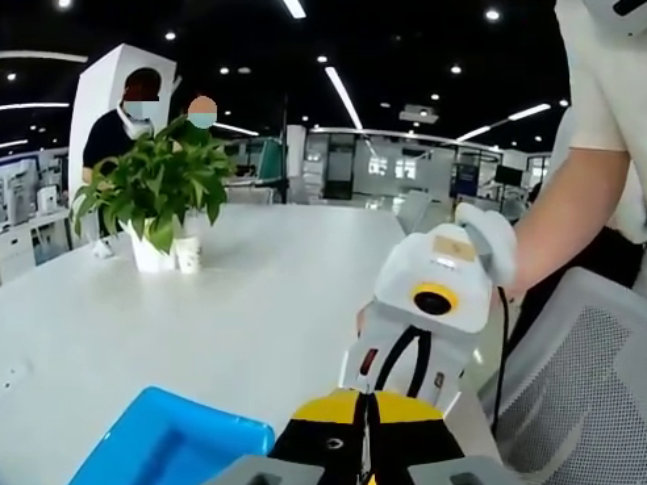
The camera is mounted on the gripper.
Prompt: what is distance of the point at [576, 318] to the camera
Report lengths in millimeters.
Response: It's 198 mm away.

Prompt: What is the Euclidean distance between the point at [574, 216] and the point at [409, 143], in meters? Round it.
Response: About 4.97 m apart.

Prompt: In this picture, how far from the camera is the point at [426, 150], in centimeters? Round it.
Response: 462 cm.

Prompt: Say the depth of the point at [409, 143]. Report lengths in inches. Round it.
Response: Around 183 in.

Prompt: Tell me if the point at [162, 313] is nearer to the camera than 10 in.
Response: no

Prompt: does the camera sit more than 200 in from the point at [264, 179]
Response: no

